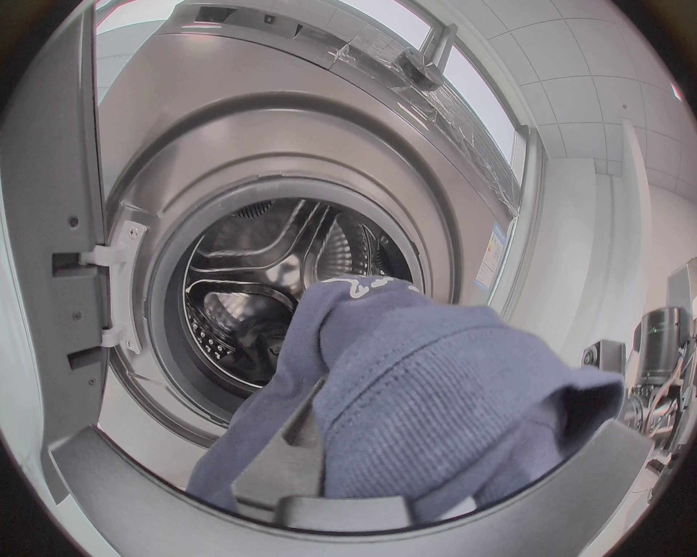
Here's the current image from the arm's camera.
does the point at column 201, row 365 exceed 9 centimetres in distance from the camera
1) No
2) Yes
2
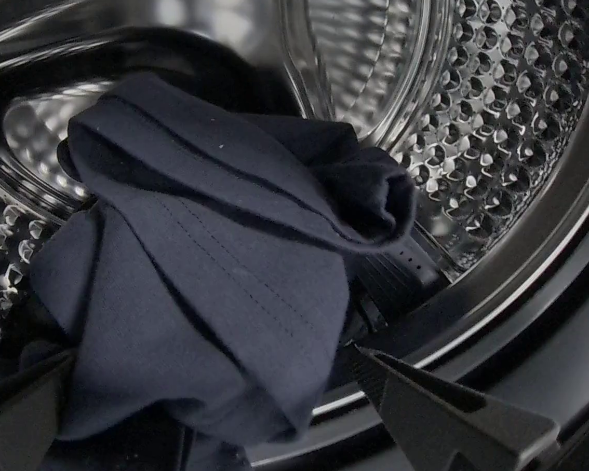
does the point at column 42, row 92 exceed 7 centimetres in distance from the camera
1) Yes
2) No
1
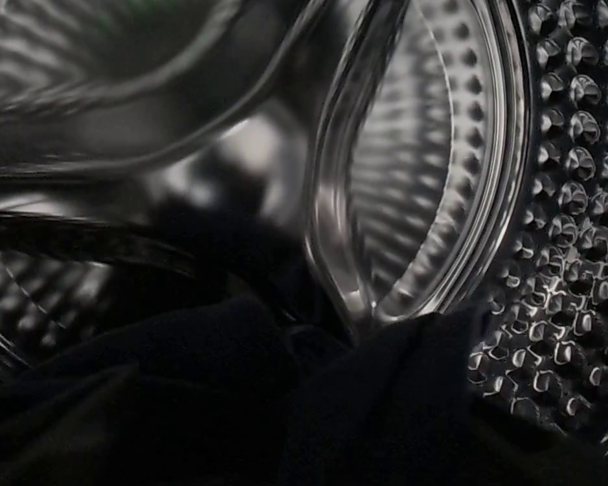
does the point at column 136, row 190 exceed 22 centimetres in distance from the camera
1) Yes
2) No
2
